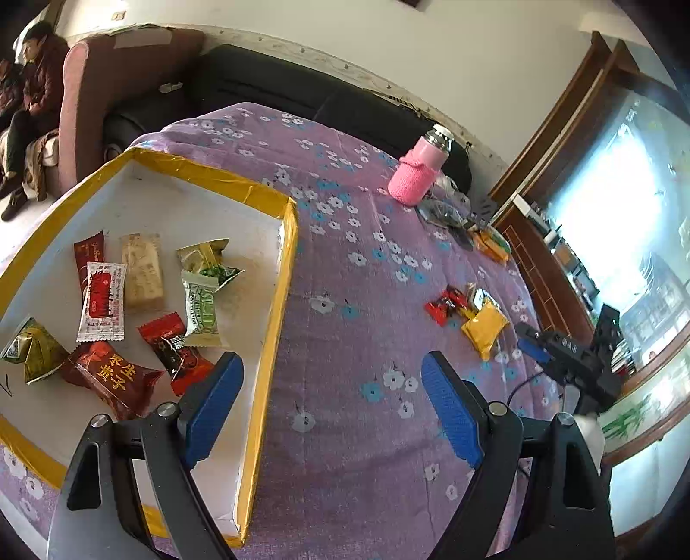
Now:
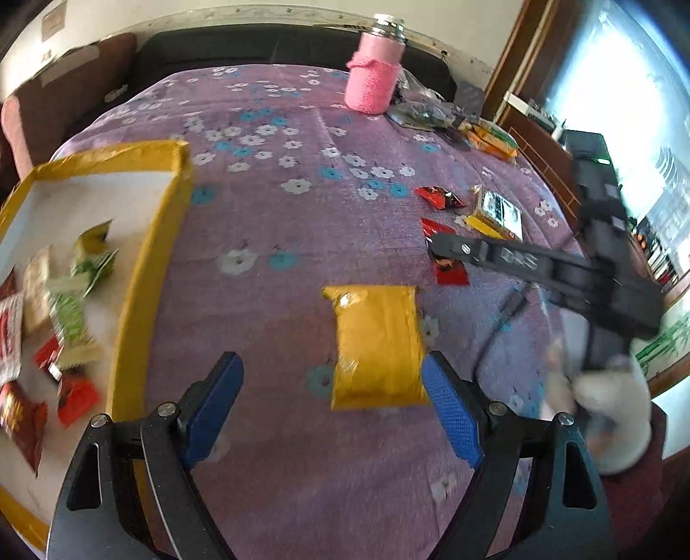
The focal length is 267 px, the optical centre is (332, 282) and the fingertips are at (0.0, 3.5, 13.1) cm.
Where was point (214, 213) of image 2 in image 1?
[304, 263]
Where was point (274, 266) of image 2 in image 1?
[344, 314]
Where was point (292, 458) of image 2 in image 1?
[351, 435]
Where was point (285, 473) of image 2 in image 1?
[346, 443]
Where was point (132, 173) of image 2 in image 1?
[237, 203]
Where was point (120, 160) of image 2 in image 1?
[228, 186]
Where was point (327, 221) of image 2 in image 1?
[375, 291]
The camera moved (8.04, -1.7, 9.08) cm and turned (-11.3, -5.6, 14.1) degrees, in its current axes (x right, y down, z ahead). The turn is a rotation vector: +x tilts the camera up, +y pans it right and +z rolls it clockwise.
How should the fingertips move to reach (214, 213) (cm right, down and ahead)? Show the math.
In image 1: (304, 263)
Lens distortion: too large to triangulate
Estimated depth ≈ 19.6 cm
Right of the camera ≈ -9.5 cm
Down from the camera ≈ -5.6 cm
Offset = (right, down, depth) - fingertips = (-9.5, -5.6, 19.6) - (0.0, 3.5, 13.1) = (-9.5, -9.1, 6.5) cm
Would the fingertips close on that exact spot? no
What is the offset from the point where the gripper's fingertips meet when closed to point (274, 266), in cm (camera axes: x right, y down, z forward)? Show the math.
In image 1: (344, 314)
Lens distortion: small
Without the rotation = (344, 314) rotated by (11.3, 5.6, -14.1) degrees = (371, 255)
Disparity in x = 371 - 274 = 97 px
Pixels from centre = 371 - 332 = 39 px
Depth = (focal length · move right - pixels from centre · move ahead) / disparity = (267 · 8.04 - 39 · 9.08) / 97 = (2146.68 - 354.12) / 97 = 1792.56 / 97 = 18.5 cm
Right of the camera = (x - centre x) · depth / focal length = (274 - 332) · 18.5 / 267 = -4.0 cm
Down from the camera = (y - centre y) · depth / focal length = (266 - 282) · 18.5 / 267 = -1.1 cm
Offset = (right, down, depth) - fingertips = (-4.0, -1.1, 18.5) - (0.0, 3.5, 13.1) = (-4.0, -4.6, 5.4) cm
Would the fingertips close on that exact spot? no
